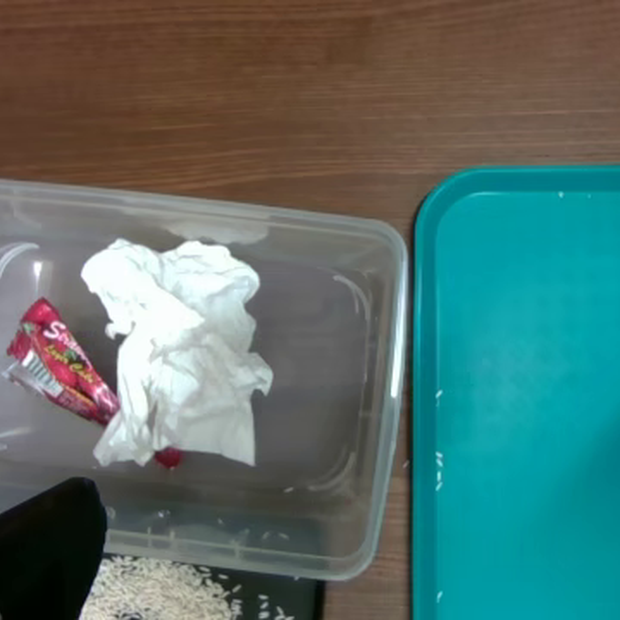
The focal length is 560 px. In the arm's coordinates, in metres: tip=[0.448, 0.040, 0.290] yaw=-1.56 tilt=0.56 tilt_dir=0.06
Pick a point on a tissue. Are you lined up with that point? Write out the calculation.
Tissue: at (174, 293)
Where the gripper would land: (381, 415)
Error right in the picture ≈ -0.130 m
Error up in the picture ≈ 0.070 m
Picture right, in the arm's axes = (cos(yaw), sin(yaw)) = (cos(-1.56), sin(-1.56)) = (0.011, -1.000)
Picture up, in the arm's axes = (-sin(yaw), cos(yaw)) = (1.000, 0.011)
Move = error right * picture right + error up * picture up = -0.130 * (0.011, -1.000) + 0.070 * (1.000, 0.011) = (0.069, 0.131) m
Goal = tip + move = (0.448, 0.040) + (0.069, 0.131) = (0.517, 0.171) m
Distance to move = sqrt(0.069^2 + 0.131^2) = 0.148 m
Lined up (within 0.02 m)? 0.148 >= 0.02, so no
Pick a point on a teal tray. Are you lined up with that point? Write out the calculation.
Teal tray: at (603, 274)
Where the gripper would land: (381, 415)
Error right in the picture ≈ 0.152 m
Error up in the picture ≈ 0.091 m
Picture right, in the arm's axes = (cos(yaw), sin(yaw)) = (cos(-1.56), sin(-1.56)) = (0.011, -1.000)
Picture up, in the arm's axes = (-sin(yaw), cos(yaw)) = (1.000, 0.011)
Move = error right * picture right + error up * picture up = 0.152 * (0.011, -1.000) + 0.091 * (1.000, 0.011) = (0.093, -0.151) m
Goal = tip + move = (0.448, 0.040) + (0.093, -0.151) = (0.541, -0.111) m
Distance to move = sqrt(0.093^2 + (-0.151)^2) = 0.177 m
Lined up (within 0.02 m)? 0.177 >= 0.02, so no
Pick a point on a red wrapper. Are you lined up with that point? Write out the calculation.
Red wrapper: at (52, 371)
Where the gripper would land: (381, 415)
Error right in the picture ≈ -0.210 m
Error up in the picture ≈ 0.020 m
Picture right, in the arm's axes = (cos(yaw), sin(yaw)) = (cos(-1.56), sin(-1.56)) = (0.011, -1.000)
Picture up, in the arm's axes = (-sin(yaw), cos(yaw)) = (1.000, 0.011)
Move = error right * picture right + error up * picture up = -0.210 * (0.011, -1.000) + 0.020 * (1.000, 0.011) = (0.018, 0.210) m
Goal = tip + move = (0.448, 0.040) + (0.018, 0.210) = (0.466, 0.250) m
Distance to move = sqrt(0.018^2 + 0.210^2) = 0.211 m
Lined up (within 0.02 m)? 0.211 >= 0.02, so no
